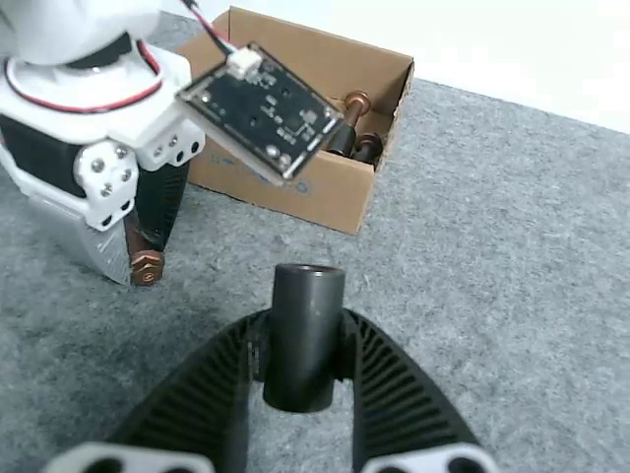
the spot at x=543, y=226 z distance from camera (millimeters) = 307
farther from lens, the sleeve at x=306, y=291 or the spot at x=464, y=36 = spot at x=464, y=36
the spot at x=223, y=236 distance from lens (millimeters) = 256
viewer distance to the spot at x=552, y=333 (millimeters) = 244
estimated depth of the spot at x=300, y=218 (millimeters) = 274
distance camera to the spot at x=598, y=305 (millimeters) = 264
